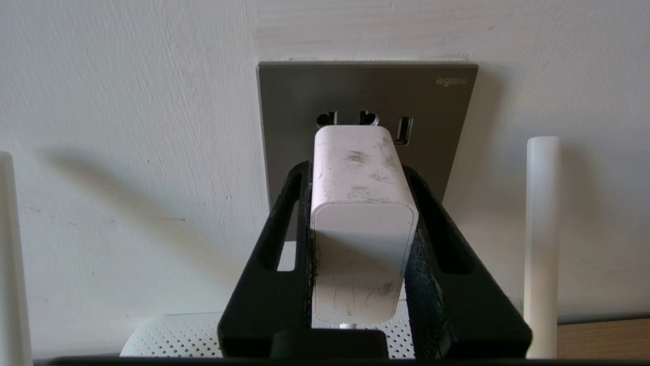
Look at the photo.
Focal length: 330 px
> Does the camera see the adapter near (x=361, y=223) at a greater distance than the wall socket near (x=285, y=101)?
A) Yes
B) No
B
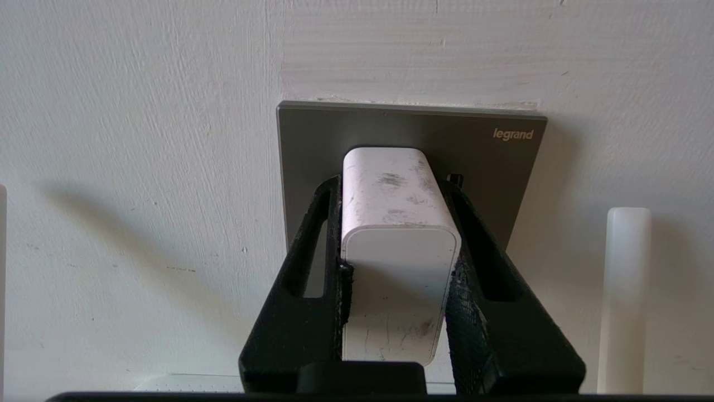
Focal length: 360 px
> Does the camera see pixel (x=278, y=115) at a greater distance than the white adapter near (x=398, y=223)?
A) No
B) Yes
B
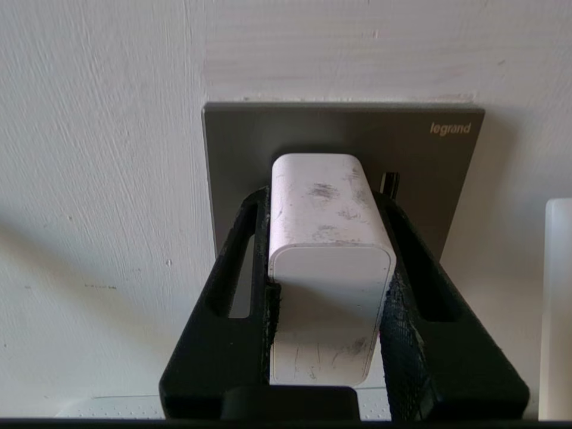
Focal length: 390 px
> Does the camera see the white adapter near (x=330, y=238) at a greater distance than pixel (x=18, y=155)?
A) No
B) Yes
A
